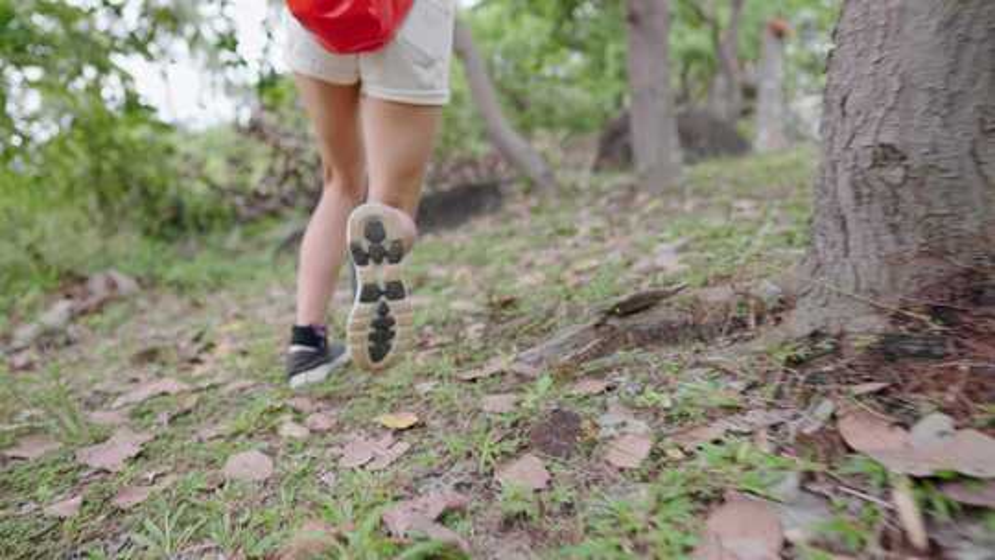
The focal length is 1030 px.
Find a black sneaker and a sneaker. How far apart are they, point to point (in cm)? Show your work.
Black sneaker: pixel (312, 356), depth ~ 170.8 cm
Sneaker: pixel (378, 288), depth ~ 149.1 cm
Gap in the image plane ~ 17.7 cm
Depth gap = 170.8 - 149.1 = 21.7 cm
Straight-line distance = sqrt(gap in the image plane**2 + depth gap**2) = sqrt(17.7**2 + 21.7**2) = 28.0 cm
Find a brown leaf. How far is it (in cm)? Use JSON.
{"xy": [424, 514], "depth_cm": 118.3}
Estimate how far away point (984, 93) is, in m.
1.245
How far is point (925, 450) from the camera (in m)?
1.115
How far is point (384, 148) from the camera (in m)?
1.527
